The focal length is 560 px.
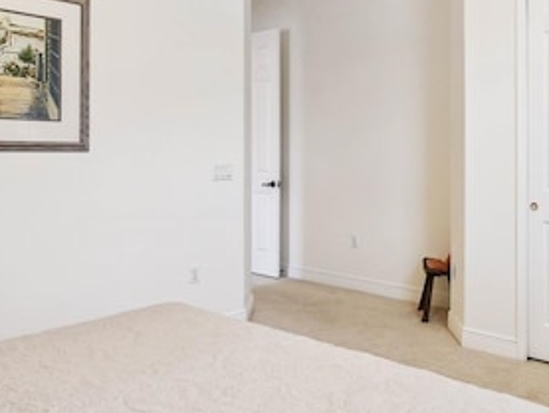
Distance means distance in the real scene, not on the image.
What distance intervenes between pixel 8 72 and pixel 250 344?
1.93 m

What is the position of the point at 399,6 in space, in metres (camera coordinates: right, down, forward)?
(0.97, -1.54, 4.12)

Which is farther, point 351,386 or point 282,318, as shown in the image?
point 282,318

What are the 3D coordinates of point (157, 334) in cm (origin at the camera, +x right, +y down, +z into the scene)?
(-35, 40, 195)

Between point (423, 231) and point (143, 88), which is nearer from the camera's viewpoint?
point (143, 88)

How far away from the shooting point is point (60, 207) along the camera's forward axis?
122 inches

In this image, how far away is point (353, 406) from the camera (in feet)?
4.30

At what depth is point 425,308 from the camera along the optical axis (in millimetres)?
3789

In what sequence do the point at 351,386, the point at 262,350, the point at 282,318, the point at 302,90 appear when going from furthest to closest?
1. the point at 302,90
2. the point at 282,318
3. the point at 262,350
4. the point at 351,386

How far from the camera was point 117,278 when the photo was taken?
3.31 meters

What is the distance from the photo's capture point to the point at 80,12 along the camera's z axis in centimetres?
307

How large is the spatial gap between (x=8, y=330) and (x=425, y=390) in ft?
7.41

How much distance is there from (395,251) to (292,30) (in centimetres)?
219

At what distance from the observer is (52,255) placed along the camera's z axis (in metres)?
3.09

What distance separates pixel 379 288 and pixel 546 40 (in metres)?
2.43

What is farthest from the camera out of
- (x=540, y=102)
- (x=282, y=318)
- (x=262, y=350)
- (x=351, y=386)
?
(x=282, y=318)

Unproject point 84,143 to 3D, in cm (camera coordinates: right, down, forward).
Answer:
(-94, -34, 313)

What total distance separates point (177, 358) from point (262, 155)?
3646 millimetres

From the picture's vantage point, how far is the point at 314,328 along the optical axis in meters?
3.77

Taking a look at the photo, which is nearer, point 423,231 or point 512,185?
point 512,185

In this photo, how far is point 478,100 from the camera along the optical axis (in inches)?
120

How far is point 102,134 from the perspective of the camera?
320 cm

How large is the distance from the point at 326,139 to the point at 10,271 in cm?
265
